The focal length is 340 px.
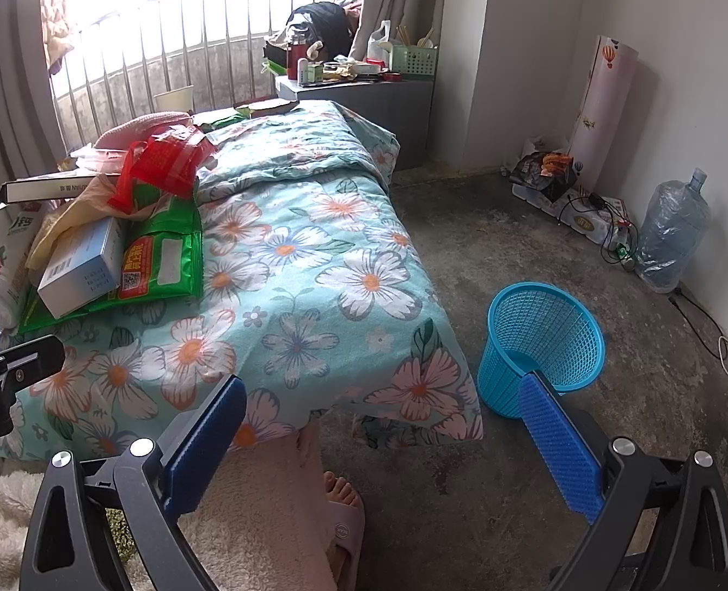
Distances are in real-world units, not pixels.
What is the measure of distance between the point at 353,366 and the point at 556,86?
5.636ft

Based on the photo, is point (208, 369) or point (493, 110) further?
point (493, 110)

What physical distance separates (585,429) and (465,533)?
0.62 metres

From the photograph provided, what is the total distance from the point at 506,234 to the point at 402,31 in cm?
92.1

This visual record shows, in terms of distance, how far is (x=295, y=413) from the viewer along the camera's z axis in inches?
8.08

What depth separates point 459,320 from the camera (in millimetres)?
855

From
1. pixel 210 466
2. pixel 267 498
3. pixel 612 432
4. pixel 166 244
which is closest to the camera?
pixel 210 466

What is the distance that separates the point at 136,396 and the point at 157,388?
0.02 meters

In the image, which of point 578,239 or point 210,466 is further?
point 578,239

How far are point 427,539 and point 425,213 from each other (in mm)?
1029

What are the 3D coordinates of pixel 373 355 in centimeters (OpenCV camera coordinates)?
(0.6, 3.9, 21.3)

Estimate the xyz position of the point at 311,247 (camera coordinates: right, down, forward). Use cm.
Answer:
(-4.4, -3.9, 27.3)

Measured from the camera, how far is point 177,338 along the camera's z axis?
0.690ft

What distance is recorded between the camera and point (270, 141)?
0.41 metres

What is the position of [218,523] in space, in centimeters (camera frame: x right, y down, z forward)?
(-9.8, 15.1, 16.8)

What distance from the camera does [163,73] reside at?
1612 mm

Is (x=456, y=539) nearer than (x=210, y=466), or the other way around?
(x=210, y=466)

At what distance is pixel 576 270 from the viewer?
3.263ft

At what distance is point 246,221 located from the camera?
1.001 feet

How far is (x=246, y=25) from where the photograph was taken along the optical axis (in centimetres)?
161.5

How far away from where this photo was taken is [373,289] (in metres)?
0.24

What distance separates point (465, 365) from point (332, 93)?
1.11m

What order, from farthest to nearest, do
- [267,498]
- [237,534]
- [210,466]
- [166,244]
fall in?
1. [166,244]
2. [267,498]
3. [237,534]
4. [210,466]
